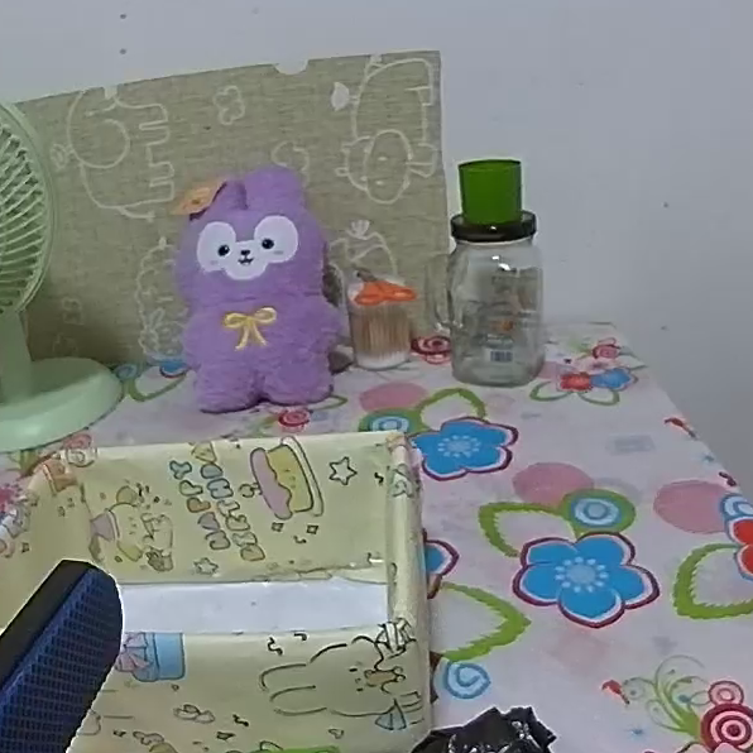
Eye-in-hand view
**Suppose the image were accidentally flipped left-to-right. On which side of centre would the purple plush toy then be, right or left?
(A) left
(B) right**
(B)

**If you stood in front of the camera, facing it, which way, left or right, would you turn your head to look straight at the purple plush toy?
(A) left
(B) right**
(B)

